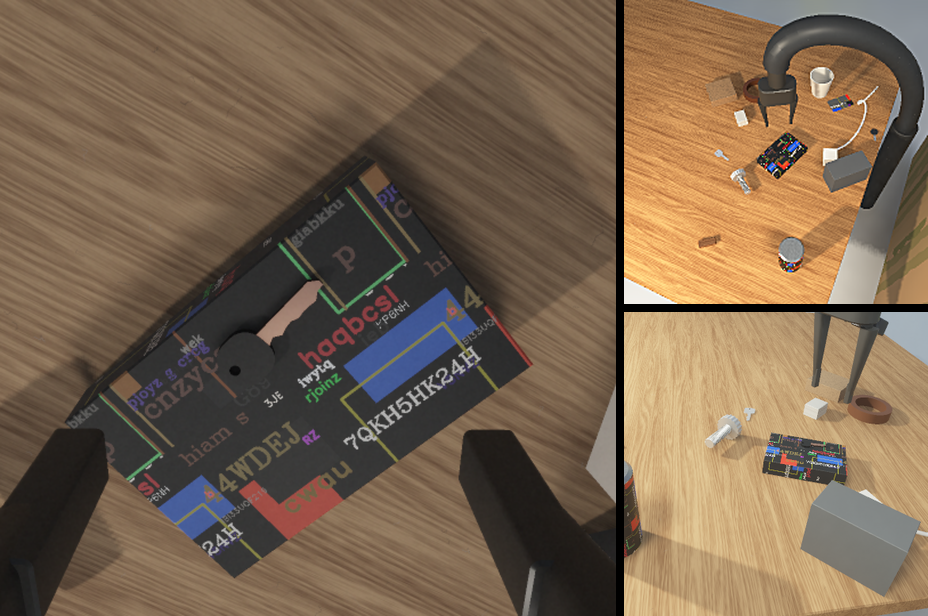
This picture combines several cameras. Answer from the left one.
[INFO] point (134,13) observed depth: 208 mm
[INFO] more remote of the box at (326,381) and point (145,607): point (145,607)
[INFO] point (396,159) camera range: 228 mm
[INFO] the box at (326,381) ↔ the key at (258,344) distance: 29 mm
